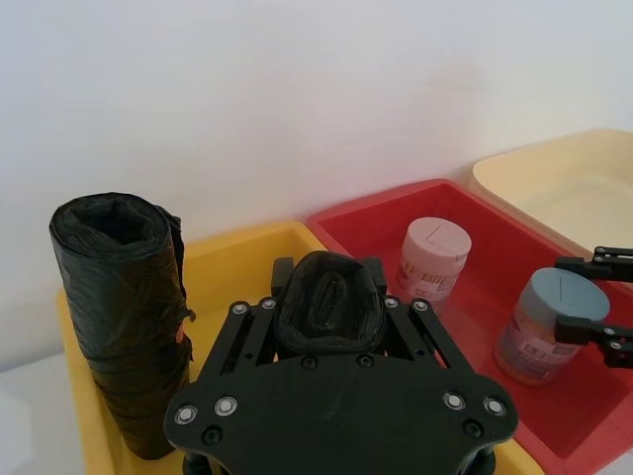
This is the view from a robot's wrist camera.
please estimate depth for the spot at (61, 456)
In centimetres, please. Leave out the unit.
22.6
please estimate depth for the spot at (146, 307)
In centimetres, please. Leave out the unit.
15.9
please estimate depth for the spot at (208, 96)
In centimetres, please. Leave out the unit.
24.8
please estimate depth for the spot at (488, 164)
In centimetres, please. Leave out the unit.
46.1
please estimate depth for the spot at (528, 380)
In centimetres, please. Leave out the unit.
29.9
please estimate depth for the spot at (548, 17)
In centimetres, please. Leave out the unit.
40.3
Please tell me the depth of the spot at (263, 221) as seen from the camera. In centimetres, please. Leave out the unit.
33.1
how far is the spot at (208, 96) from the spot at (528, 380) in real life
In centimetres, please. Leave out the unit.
31.2
